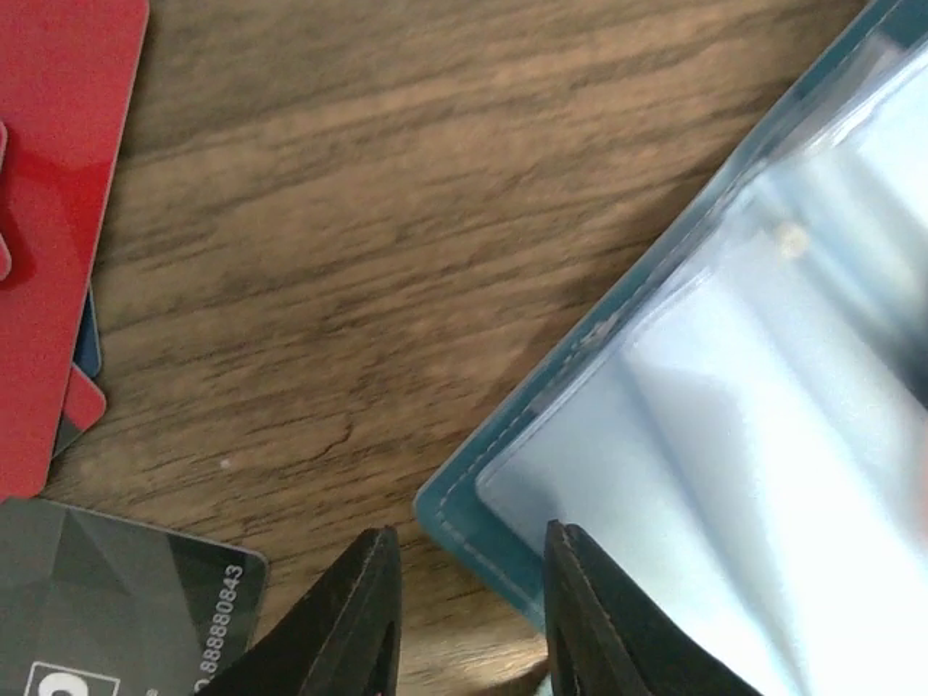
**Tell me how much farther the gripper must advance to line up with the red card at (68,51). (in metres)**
0.031 metres

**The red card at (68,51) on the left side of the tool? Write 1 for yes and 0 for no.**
1

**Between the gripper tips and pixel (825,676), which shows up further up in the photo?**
the gripper tips

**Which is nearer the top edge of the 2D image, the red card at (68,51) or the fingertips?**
the red card at (68,51)

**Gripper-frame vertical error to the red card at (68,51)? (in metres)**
0.077 metres up

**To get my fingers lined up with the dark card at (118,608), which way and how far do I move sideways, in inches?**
2.4 inches left

